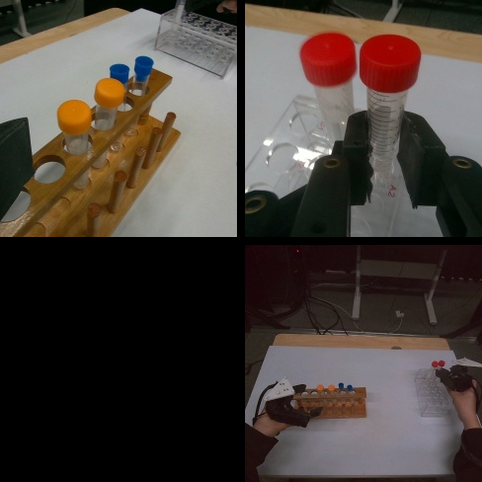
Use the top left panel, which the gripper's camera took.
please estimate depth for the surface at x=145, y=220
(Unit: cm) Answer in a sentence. That's 21.1 centimeters.
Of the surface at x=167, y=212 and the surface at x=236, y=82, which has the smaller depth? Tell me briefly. The surface at x=167, y=212.
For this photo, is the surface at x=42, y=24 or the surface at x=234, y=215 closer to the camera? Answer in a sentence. The closer one is the surface at x=234, y=215.
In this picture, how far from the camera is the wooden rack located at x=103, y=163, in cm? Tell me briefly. Maybe 22.6 centimeters.
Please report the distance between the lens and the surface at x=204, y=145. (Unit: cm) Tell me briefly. Looks like 28.7 centimeters.
